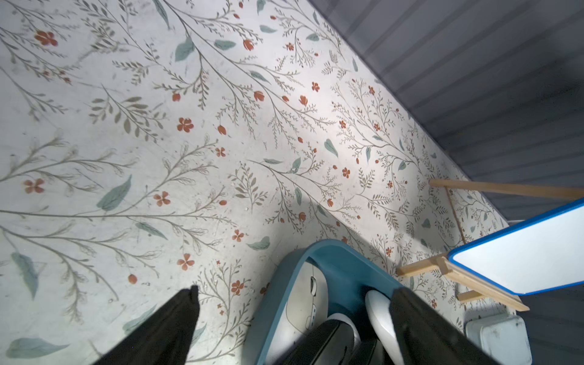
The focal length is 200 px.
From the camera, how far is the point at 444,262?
273 mm

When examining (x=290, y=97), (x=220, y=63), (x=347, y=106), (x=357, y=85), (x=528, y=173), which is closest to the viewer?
(x=220, y=63)

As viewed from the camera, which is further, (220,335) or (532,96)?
(532,96)

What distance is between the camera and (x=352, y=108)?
375 mm

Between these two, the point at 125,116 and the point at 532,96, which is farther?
the point at 532,96

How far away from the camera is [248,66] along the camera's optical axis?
0.285m

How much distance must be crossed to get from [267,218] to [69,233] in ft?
0.567

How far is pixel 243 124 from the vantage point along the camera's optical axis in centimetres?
26.3

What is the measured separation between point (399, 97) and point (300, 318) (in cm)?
49.8

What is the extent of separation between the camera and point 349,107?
37.2 centimetres

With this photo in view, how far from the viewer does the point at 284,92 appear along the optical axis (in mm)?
306

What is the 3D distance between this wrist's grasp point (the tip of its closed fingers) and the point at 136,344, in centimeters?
5.8

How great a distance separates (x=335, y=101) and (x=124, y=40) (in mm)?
289

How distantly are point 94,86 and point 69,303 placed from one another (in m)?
0.178

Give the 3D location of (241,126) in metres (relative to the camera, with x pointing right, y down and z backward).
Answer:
(-0.063, -0.066, -0.260)

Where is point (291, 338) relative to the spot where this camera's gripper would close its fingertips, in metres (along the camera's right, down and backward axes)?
(-0.001, 0.088, -0.098)

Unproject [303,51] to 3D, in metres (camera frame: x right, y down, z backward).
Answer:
(0.020, -0.206, -0.344)

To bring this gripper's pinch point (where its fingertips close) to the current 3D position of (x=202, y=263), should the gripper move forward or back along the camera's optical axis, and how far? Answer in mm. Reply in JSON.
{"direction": "forward", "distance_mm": 111}

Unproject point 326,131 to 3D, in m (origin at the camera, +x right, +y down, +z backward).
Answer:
(0.056, -0.076, -0.330)

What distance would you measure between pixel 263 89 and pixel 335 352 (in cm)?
29.6

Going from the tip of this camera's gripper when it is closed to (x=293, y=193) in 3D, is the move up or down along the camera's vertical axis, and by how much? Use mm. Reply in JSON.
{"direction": "up", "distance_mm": 36}

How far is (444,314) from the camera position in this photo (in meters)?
0.376

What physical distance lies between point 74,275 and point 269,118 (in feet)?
0.791

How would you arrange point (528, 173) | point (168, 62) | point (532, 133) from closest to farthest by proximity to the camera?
point (168, 62)
point (532, 133)
point (528, 173)

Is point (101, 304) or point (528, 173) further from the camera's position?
point (528, 173)

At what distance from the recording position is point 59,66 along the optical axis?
0.186 m

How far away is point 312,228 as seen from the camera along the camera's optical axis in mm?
279
